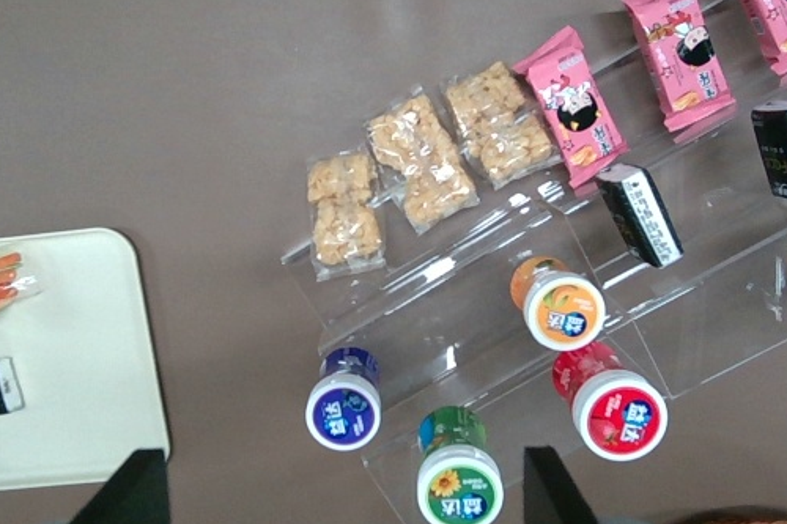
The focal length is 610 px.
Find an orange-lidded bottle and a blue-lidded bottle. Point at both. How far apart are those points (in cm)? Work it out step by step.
Orange-lidded bottle: at (559, 306), depth ~ 42.9 cm
Blue-lidded bottle: at (343, 409), depth ~ 44.3 cm
Difference in the image plane ~ 17.2 cm
Depth difference = 44.3 - 42.9 = 1.4 cm
Distance = sqrt(difference in the image plane**2 + depth difference**2) = sqrt(17.2**2 + 1.4**2) = 17.3 cm
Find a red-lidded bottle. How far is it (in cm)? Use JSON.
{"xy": [616, 417], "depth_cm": 37.4}
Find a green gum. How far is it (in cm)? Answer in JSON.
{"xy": [460, 483], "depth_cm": 38.7}
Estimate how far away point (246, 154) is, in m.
0.59
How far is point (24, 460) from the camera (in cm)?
64.2
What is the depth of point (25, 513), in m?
0.65
